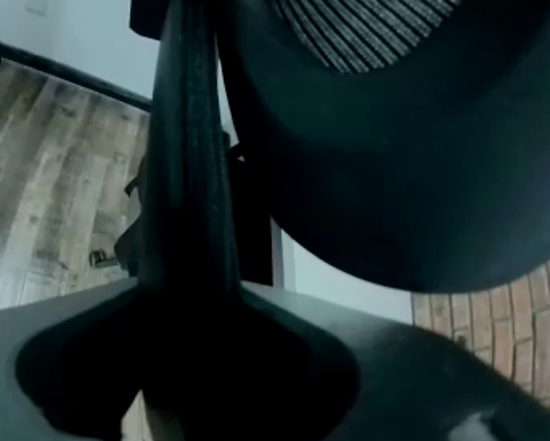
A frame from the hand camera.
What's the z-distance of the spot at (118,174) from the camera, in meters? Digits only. 0.92
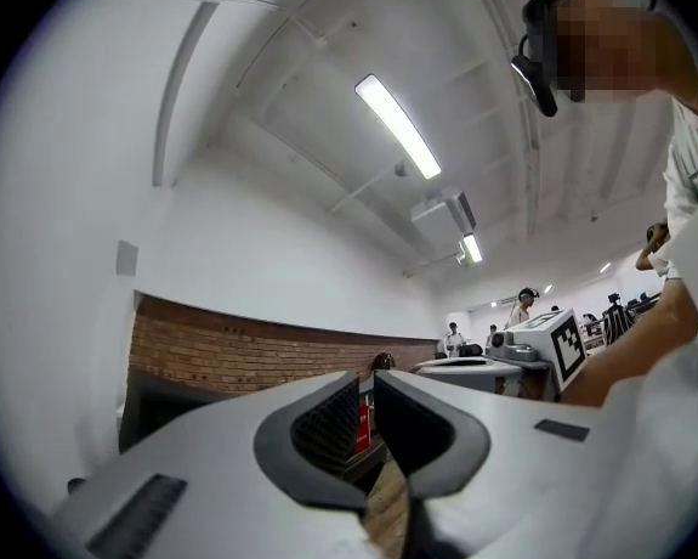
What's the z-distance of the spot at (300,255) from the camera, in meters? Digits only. 2.17
